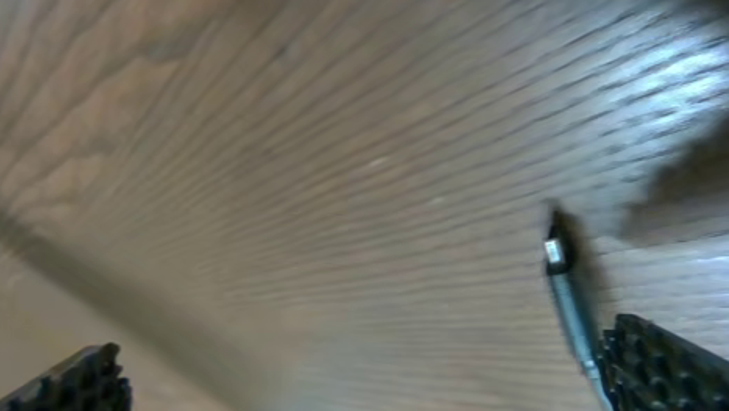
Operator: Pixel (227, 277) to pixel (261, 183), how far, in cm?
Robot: Approximately 8.1 cm.
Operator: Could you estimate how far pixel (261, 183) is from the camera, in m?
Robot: Approximately 0.158 m.
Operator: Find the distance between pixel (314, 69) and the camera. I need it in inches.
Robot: Approximately 4.5 in.
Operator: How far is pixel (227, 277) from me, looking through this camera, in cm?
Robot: Approximately 22.3 cm.
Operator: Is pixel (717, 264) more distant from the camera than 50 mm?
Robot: Yep.
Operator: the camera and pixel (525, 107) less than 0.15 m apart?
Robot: Yep.
